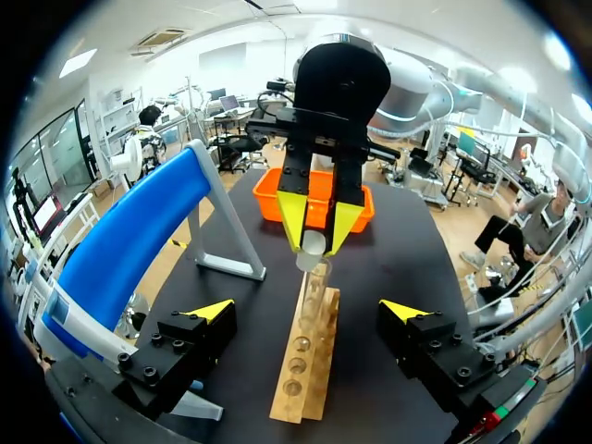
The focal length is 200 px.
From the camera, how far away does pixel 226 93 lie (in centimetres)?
411.6

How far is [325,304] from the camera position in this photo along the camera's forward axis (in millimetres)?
336

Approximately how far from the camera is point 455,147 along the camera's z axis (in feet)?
5.631

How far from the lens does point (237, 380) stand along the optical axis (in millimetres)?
233

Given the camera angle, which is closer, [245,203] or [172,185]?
[172,185]

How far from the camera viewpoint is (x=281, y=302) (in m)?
0.348

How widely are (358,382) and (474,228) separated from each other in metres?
2.551

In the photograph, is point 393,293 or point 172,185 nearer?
point 172,185

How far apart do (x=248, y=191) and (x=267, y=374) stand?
1.737 feet

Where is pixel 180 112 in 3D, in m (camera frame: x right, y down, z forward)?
(-1.636, -1.576, 1.842)

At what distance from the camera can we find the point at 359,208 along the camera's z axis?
0.171 metres

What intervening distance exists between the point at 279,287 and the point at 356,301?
5.99 inches

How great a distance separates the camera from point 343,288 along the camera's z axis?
376 millimetres

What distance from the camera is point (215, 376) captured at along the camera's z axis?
0.757 feet

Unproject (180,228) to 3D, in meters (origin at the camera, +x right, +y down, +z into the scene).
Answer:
(-1.178, -0.037, 1.599)

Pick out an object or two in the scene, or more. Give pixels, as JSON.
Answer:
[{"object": "tube", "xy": [315, 277]}]

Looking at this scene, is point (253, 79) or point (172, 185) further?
point (253, 79)

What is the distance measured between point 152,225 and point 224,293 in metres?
0.235
